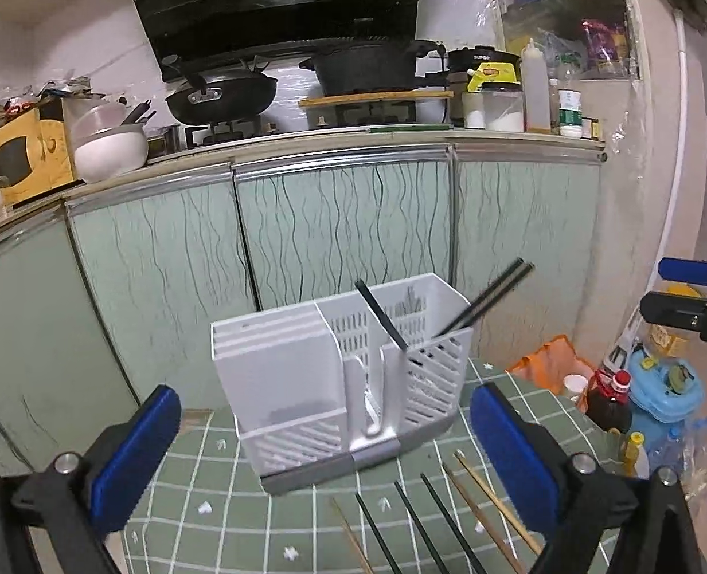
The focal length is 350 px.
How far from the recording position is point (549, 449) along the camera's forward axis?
7.3 cm

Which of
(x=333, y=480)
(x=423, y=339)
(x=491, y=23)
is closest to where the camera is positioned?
(x=333, y=480)

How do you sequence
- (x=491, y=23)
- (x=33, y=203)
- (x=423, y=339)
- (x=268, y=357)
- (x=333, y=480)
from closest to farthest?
(x=268, y=357)
(x=333, y=480)
(x=423, y=339)
(x=33, y=203)
(x=491, y=23)

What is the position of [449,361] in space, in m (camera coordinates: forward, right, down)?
(0.334, 0.095, 0.073)

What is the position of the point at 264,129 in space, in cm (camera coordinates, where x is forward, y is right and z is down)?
(111.5, -30.2, -55.3)

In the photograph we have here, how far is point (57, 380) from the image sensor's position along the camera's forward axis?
55.9cm

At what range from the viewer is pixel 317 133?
0.718m

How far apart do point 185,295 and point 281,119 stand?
2.389ft

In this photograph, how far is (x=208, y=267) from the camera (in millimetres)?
733

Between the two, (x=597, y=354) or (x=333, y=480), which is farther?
(x=597, y=354)

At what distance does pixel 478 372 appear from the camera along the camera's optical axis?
501 mm

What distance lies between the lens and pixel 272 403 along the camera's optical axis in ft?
1.003

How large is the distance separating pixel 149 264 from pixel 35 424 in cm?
45.7

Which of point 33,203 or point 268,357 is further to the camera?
point 33,203

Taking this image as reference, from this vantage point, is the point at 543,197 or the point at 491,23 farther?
the point at 491,23

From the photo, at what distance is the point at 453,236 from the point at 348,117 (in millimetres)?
469

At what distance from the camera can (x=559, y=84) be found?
702 mm

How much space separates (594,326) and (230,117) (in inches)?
45.64

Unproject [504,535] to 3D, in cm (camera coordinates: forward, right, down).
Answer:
(26.6, 15.9, 24.7)

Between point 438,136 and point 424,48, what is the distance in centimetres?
35.4

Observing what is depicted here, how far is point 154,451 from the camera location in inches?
3.24

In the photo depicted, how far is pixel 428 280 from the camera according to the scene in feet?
1.254

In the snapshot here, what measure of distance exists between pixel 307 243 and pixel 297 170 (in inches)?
6.13
